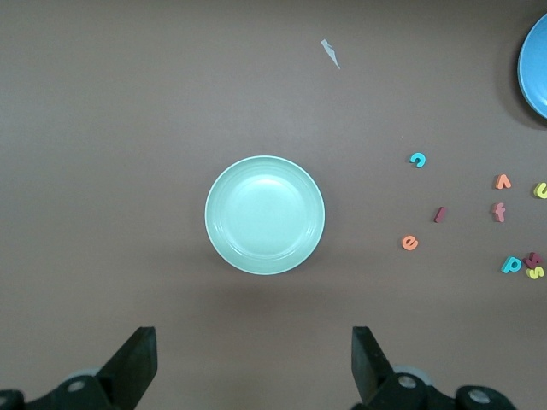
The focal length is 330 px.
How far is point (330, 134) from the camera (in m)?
0.558
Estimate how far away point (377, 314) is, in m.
0.588
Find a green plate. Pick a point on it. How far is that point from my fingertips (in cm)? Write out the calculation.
Where the fingertips would meet: at (255, 333), depth ≈ 16.4 cm
Green plate: at (265, 216), depth ≈ 56.2 cm
Forward = object depth - fingertip depth = 56.2 - 16.4 = 39.8 cm
Right of the fingertips ≈ -0.8 cm
Down from the fingertips ≈ -4.9 cm
Distance = sqrt(forward^2 + right^2 + down^2) = sqrt(39.8^2 + (-0.8)^2 + (-4.9)^2) = 40.1 cm
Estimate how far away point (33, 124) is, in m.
0.552
